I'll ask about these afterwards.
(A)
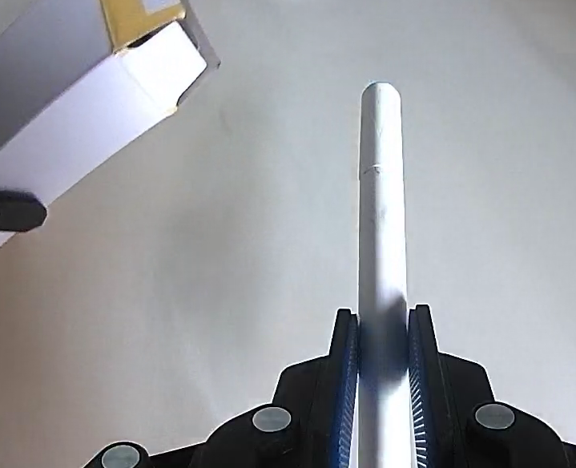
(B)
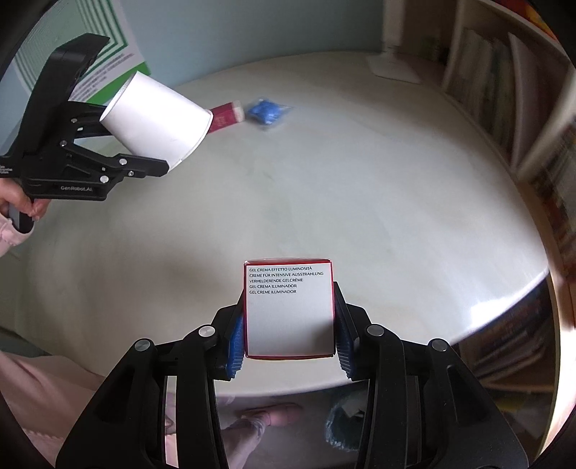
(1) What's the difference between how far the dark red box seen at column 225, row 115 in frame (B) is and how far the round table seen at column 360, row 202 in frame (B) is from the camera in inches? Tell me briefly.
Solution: Close to 2.4 inches.
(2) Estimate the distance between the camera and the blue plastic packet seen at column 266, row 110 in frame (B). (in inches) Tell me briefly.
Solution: Maybe 11.2 inches.
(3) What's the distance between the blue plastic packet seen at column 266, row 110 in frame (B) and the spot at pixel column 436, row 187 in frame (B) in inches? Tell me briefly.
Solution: About 10.0 inches, straight-line.
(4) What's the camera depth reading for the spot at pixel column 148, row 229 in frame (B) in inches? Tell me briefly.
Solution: Depth: 9.6 inches.
